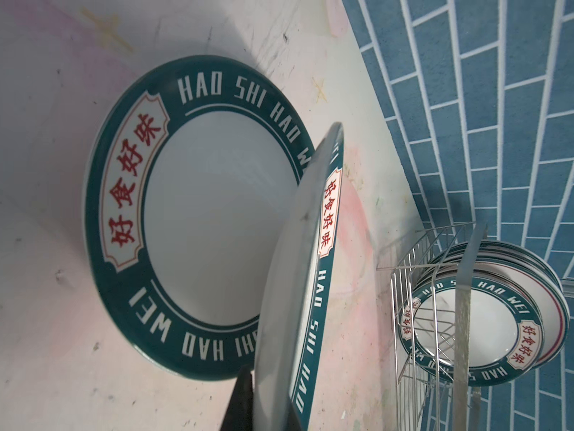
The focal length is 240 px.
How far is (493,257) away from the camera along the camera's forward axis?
17.12 inches

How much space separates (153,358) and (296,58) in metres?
0.248

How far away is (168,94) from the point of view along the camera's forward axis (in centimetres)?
11.4

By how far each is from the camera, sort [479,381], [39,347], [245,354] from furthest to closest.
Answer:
[479,381], [245,354], [39,347]

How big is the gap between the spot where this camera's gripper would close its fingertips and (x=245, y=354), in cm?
6.6

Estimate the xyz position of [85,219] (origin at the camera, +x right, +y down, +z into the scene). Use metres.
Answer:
(-0.079, 0.002, 0.085)

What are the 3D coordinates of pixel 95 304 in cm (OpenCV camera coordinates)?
(-9.4, 4.1, 10.5)

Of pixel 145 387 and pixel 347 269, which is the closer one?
pixel 145 387

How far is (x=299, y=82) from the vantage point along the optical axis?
240 mm

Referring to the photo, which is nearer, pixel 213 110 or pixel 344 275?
pixel 213 110

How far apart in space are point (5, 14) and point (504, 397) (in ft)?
3.450

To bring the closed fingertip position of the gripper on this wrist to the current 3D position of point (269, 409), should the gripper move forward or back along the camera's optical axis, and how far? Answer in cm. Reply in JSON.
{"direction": "back", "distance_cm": 2.4}

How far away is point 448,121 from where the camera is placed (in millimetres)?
431

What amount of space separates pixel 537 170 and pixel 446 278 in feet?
0.775

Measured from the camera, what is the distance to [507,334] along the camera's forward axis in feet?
1.330

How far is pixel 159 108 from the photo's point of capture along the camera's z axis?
113 millimetres

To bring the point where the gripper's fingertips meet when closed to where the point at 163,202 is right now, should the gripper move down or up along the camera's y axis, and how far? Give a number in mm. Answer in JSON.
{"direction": "up", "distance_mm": 64}

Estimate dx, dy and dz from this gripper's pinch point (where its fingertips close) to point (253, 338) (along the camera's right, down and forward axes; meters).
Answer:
(-0.011, 0.020, 0.068)

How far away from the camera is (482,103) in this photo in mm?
396

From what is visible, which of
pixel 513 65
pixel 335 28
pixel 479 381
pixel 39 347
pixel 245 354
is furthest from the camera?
pixel 479 381

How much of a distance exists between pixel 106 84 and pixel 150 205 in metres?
0.059

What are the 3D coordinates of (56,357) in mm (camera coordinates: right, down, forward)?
(-104, 59, 92)

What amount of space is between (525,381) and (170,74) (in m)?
1.000

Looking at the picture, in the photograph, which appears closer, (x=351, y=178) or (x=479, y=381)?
(x=351, y=178)

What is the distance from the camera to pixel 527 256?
1.495ft

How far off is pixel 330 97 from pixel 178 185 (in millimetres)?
216

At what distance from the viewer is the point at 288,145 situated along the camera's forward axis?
191 mm
